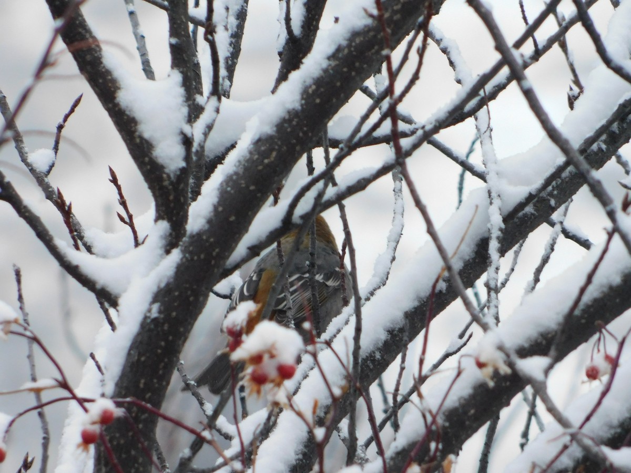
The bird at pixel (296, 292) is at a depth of 90.7cm.
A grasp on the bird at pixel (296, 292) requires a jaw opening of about 9.2cm.
